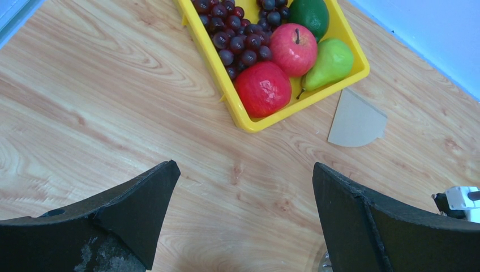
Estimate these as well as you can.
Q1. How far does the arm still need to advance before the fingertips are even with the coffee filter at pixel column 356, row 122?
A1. 22.3 centimeters in the pointing direction.

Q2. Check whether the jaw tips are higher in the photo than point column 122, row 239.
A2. Yes.

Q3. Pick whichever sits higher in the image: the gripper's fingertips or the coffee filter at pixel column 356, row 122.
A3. The coffee filter at pixel column 356, row 122 is higher in the image.

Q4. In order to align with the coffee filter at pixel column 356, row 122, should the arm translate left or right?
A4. Right, judging by the image.

